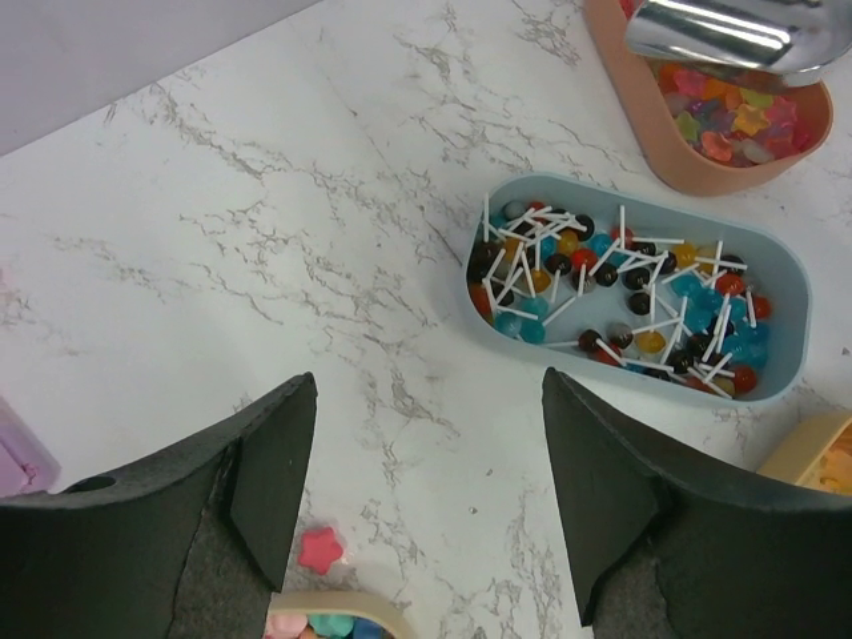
The distance from the fingertips to the silver scoop is 27cm.
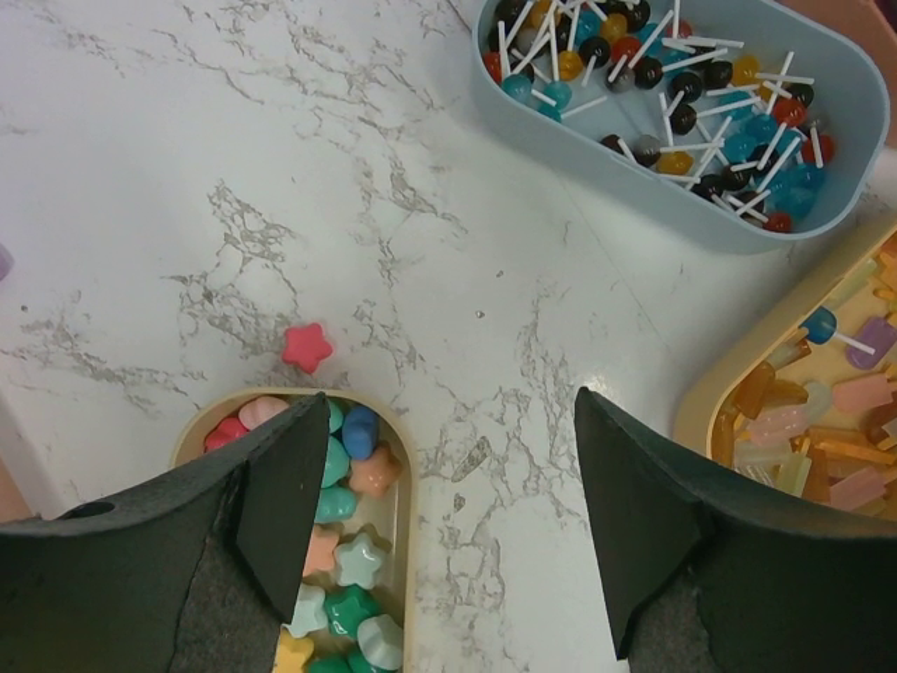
The distance from the fingertips to the tan oval tray seen at (390, 515) is 13cm.
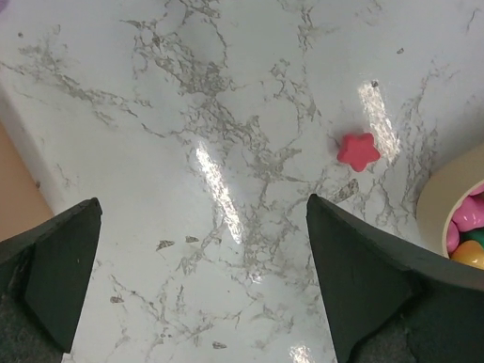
The distance from the fingertips to the beige oval tray seen at (471, 169) is 15cm.
